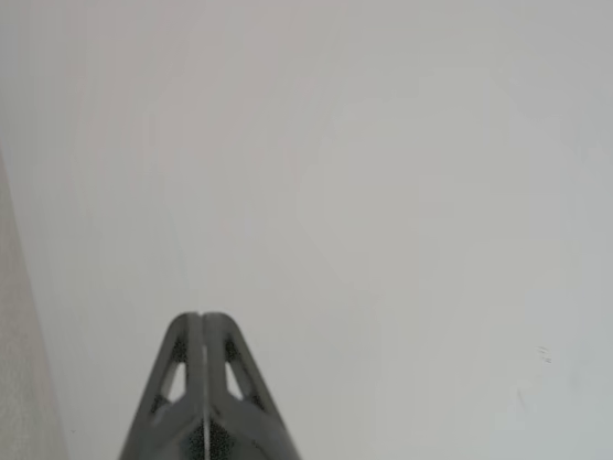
### Is the point at <479, 258> set back farther from the camera than the point at <379, 84>?
a. Yes b. No
a

### The point at <288, 203> is how far from the camera?
a. 304 millimeters b. 577 millimeters
b

### how far the point at <479, 258> from the point at <379, 84>
a. 225 millimeters b. 409 millimeters c. 123 millimeters
a

### Length of the straight line joining the point at <49, 188> and the point at <202, 162>?
a. 102 millimeters b. 60 millimeters c. 173 millimeters d. 294 millimeters
c

### Looking at this photo, what's the depth of the point at <49, 188>?
a. 1146 millimeters b. 554 millimeters
b

